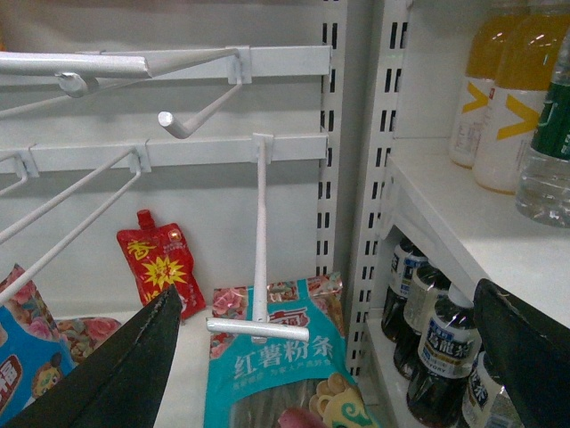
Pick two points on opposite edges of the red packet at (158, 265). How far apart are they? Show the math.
True span ≈ 8.4 cm
Endpoints: (135, 275), (190, 253)
Span in pixels = √((190 - 135)² + (275 - 253)²) = 59 px
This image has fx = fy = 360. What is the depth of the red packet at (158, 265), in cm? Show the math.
Distance from the camera = focal length · true span / span in pixels = 360 · 8.4 / 59 = 51.3 cm
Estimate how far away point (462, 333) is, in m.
0.37
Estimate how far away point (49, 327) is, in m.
0.35
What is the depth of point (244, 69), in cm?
37.4
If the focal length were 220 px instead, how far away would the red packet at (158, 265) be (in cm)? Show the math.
Distance from the camera = focal length · true span / span in pixels = 220 · 8.4 / 59 = 31.3 cm
